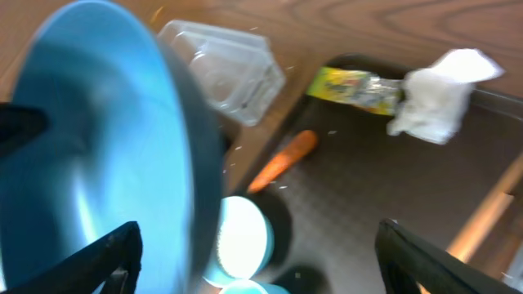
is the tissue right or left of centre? right
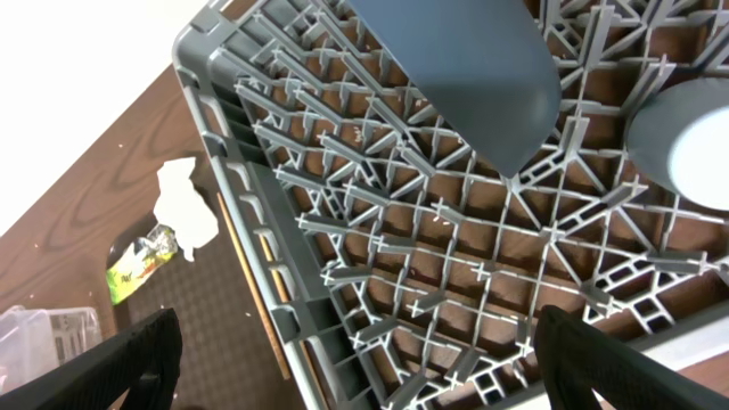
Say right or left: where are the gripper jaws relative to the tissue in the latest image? right
